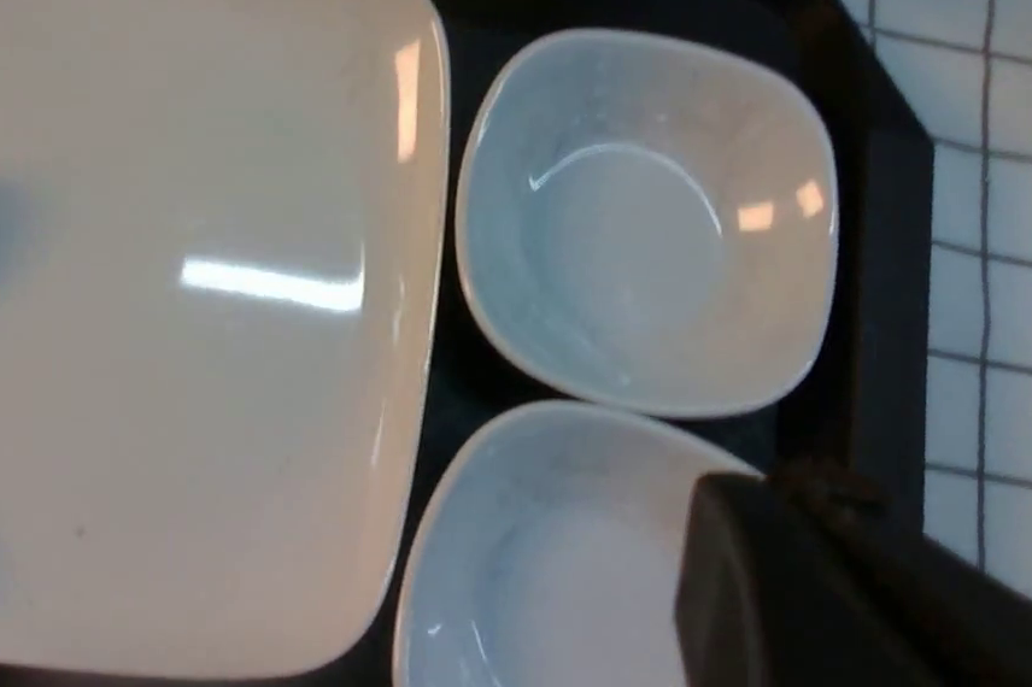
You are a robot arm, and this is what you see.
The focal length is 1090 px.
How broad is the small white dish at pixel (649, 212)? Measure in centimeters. 12.9 cm
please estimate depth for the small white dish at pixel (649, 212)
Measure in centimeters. 39.2 cm
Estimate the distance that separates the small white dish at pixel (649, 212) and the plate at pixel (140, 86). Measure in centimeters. 18.5 cm
